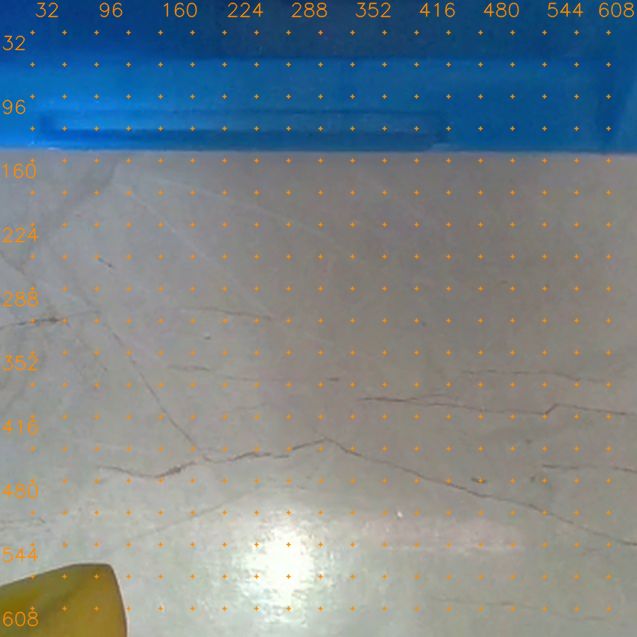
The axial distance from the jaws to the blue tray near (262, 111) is 2.5 inches.
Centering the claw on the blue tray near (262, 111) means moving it 0.9 inches to the left and 1.9 inches up.
